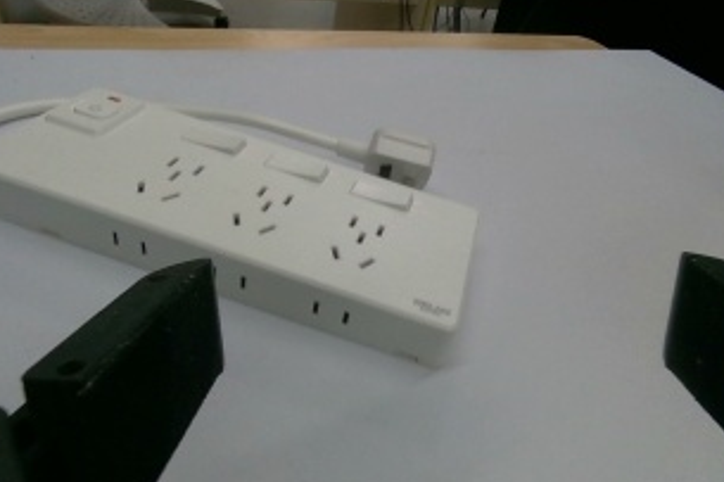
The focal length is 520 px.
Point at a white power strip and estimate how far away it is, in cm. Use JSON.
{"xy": [338, 248], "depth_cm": 21.6}
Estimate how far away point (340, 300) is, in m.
0.201
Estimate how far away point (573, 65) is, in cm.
55.4
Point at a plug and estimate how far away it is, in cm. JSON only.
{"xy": [402, 153], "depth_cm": 27.3}
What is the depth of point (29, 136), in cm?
22.8
